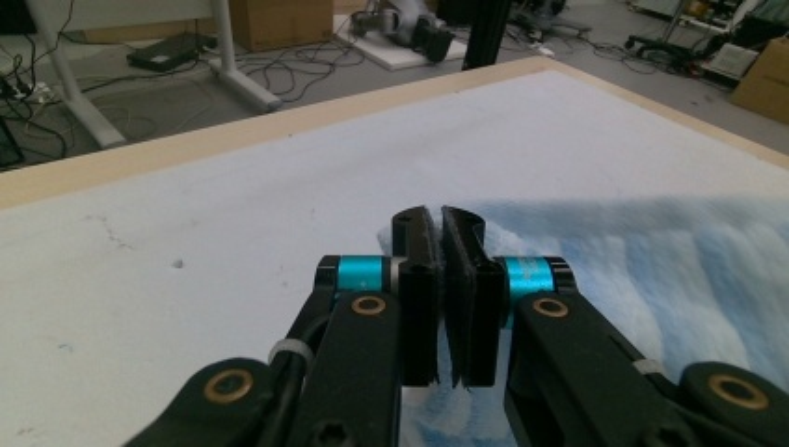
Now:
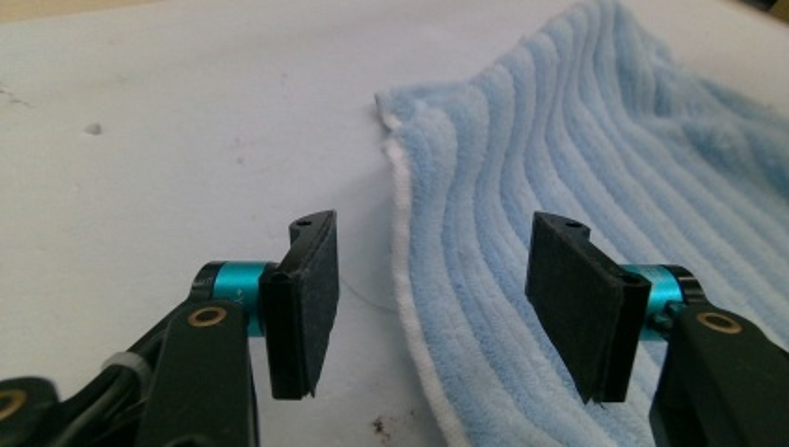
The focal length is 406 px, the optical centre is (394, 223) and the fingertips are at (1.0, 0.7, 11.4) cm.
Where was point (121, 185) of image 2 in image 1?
[201, 308]
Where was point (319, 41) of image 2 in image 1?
[337, 179]
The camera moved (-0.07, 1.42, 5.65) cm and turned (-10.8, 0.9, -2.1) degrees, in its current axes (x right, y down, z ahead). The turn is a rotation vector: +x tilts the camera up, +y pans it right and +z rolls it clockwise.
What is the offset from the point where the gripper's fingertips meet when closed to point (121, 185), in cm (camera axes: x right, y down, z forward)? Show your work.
In image 1: (201, 308)
Lens distortion: small
Corrected for the turn = (201, 308) rotated by (10.8, -0.9, 2.1) degrees = (195, 224)
Parallax in x = 195 - 121 = 74 px
Pixels from centre = 195 - 394 = -199 px
Depth = (focal length * move right - pixels from centre * move ahead) / parallax = (406 * (-0.07) - (-199) * 5.65) / 74 = (-28.42 - (-1124.35)) / 74 = 1095.93 / 74 = 14.8 cm
Right of the camera = (x - centre x) * depth / focal length = (121 - 394) * 14.8 / 406 = -10.0 cm
Down from the camera = (y - centre y) * depth / focal length = (185 - 223) * 14.8 / 406 = -1.4 cm
From the fingertips = (right, down, depth) - fingertips = (-10.0, -1.4, 14.8) - (1.0, 0.7, 11.4) = (-11.0, -2.1, 3.4) cm
Would closing now pinch that exact spot? no
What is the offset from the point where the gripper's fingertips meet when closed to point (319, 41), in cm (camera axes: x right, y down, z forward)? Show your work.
In image 1: (337, 179)
Lens distortion: small
Corrected for the turn = (337, 179) rotated by (10.8, -0.9, 2.1) degrees = (331, 96)
Parallax in y = 96 - 41 = 55 px
Pixels from centre = 96 - 223 = -127 px
Depth = (focal length * move down - pixels from centre * move ahead) / parallax = (406 * 1.42 - (-127) * 5.65) / 55 = (576.52 - (-717.55)) / 55 = 1294.07 / 55 = 23.5 cm
Right of the camera = (x - centre x) * depth / focal length = (319 - 394) * 23.5 / 406 = -4.3 cm
Down from the camera = (y - centre y) * depth / focal length = (41 - 223) * 23.5 / 406 = -10.5 cm
From the fingertips = (right, down, depth) - fingertips = (-4.3, -10.5, 23.5) - (1.0, 0.7, 11.4) = (-5.3, -11.2, 12.1) cm
Would closing now pinch that exact spot? no
